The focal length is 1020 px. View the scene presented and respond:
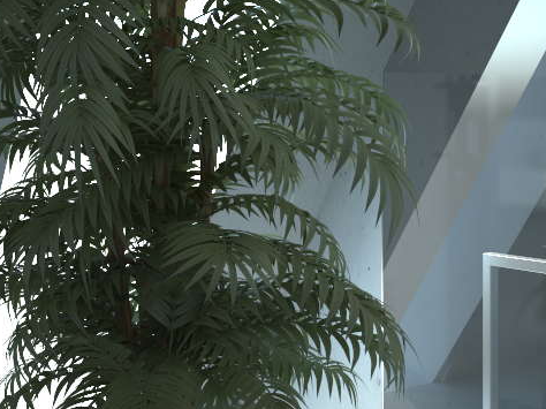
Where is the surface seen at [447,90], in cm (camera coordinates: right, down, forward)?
(50, -33, 291)

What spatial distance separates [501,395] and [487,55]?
0.94 meters

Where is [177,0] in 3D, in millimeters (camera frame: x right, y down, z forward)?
(-175, -379, 1912)

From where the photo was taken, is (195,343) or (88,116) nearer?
(88,116)

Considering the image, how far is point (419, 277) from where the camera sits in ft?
10.0

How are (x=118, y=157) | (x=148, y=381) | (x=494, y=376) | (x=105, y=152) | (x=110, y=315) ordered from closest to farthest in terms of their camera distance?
(x=105, y=152)
(x=148, y=381)
(x=118, y=157)
(x=110, y=315)
(x=494, y=376)

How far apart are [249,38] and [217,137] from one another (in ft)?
1.60

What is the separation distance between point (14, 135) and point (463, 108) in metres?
1.45

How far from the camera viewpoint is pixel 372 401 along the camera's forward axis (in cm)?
329

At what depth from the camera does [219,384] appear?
1709 millimetres

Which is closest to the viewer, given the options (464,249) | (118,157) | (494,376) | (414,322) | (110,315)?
(118,157)

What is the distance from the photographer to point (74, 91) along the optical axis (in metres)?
1.47

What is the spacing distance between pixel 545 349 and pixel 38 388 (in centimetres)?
138

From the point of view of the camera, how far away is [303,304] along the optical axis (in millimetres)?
1577

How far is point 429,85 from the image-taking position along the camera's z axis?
298cm

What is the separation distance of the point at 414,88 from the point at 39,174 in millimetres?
1474

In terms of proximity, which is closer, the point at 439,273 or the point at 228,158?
the point at 228,158

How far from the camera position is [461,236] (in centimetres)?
290

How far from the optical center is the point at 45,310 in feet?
5.52

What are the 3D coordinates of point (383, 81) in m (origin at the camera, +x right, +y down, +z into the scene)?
(0.34, -0.38, 3.16)

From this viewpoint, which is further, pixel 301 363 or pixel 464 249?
pixel 464 249

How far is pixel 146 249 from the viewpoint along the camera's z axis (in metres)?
1.78

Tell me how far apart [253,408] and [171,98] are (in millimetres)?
481
